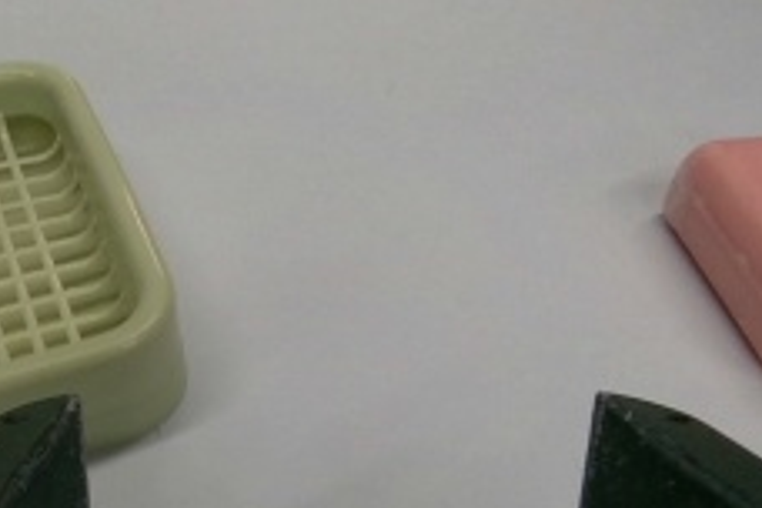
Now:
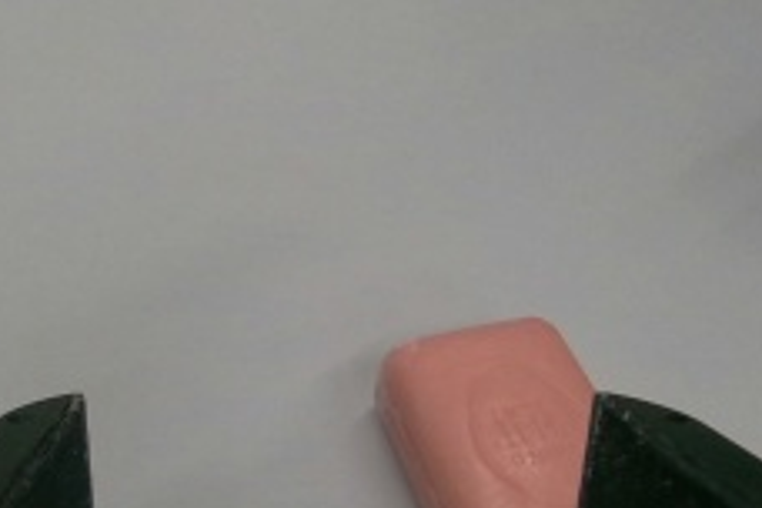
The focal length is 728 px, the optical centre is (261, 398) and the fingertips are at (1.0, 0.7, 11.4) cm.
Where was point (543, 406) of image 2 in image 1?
out of view
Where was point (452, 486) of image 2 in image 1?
out of view
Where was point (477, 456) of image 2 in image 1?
out of view
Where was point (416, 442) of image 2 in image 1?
[722, 219]
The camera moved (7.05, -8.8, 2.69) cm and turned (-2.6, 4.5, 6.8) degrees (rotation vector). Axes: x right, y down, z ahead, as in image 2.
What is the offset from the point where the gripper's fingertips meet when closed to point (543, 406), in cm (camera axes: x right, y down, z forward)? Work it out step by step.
In image 1: out of view, so can't triangulate
Depth by eye ≈ 18.7 cm
Right of the camera = (x − centre x) × depth / focal length = (543 − 261) × 18.7 / 728 = 7.2 cm
Down from the camera = (y − centre y) × depth / focal length = (406 − 398) × 18.7 / 728 = 0.2 cm
Offset = (right, down, depth) − fingertips = (7.2, 0.2, 18.7) − (1.0, 0.7, 11.4) = (6.2, -0.5, 7.3) cm
Would the fingertips close on that exact spot? no
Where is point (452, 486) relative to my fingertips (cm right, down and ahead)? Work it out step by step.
In image 1: out of view, so can't triangulate
Depth by eye ≈ 17.8 cm
Right of the camera = (x − centre x) × depth / focal length = (452 − 261) × 17.8 / 728 = 4.7 cm
Down from the camera = (y − centre y) × depth / focal length = (486 − 398) × 17.8 / 728 = 2.2 cm
Offset = (right, down, depth) − fingertips = (4.7, 2.2, 17.8) − (1.0, 0.7, 11.4) = (3.7, 1.5, 6.4) cm
Would the fingertips close on that exact spot? no
